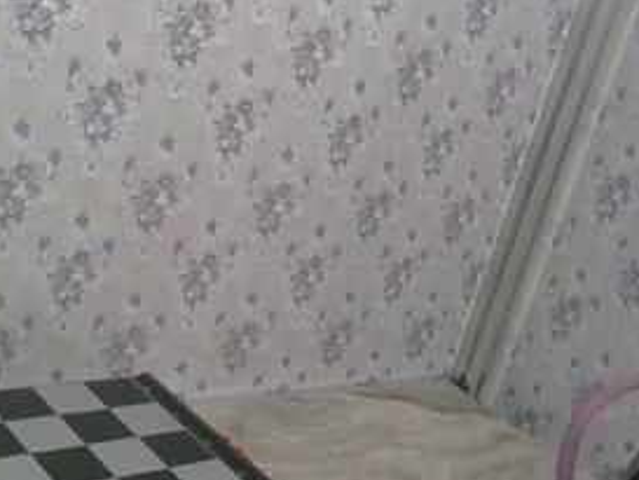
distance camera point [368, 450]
~76.6 centimetres
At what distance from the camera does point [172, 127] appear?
~70.7 centimetres
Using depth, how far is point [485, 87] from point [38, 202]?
~45.0 centimetres
